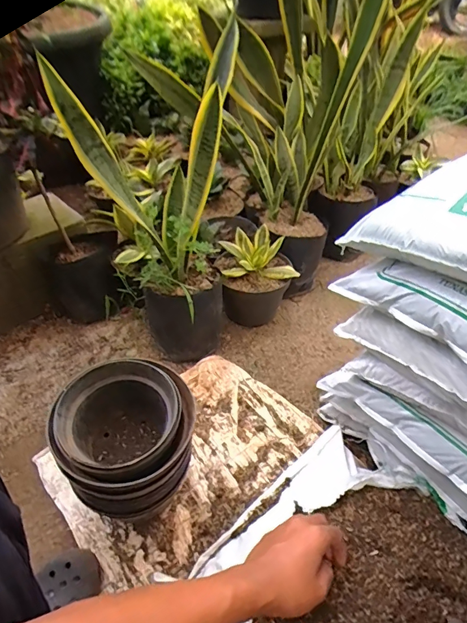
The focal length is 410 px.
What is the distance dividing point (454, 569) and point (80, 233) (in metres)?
0.901

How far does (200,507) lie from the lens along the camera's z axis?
0.677 meters

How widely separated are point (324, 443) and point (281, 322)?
33.2 centimetres

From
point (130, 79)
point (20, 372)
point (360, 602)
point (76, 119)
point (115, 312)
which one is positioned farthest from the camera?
point (130, 79)

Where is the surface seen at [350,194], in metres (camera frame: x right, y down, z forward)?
(0.320, -0.318, 1.121)

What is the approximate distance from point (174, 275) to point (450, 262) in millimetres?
486

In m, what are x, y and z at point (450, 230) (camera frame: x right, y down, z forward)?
(0.240, -0.090, 0.455)

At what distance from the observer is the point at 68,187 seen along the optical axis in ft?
4.306

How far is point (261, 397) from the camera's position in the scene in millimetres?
817

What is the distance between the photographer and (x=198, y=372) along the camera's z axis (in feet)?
2.804

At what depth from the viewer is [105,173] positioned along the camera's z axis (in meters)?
0.631

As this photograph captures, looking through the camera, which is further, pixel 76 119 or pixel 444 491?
pixel 444 491

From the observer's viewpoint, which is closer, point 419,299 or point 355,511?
point 419,299

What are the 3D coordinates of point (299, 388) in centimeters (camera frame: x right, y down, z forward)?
(13.5, 15.7, 84.6)

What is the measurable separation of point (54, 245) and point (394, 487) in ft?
2.589

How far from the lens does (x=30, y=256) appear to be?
86.5 cm

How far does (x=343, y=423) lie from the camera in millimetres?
772

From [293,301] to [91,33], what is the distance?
0.849m

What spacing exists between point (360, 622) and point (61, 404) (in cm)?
43.3

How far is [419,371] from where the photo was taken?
539mm

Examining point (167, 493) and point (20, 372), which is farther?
point (20, 372)

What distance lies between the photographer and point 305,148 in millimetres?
962

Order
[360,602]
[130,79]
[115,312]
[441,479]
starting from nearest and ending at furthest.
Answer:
1. [360,602]
2. [441,479]
3. [115,312]
4. [130,79]
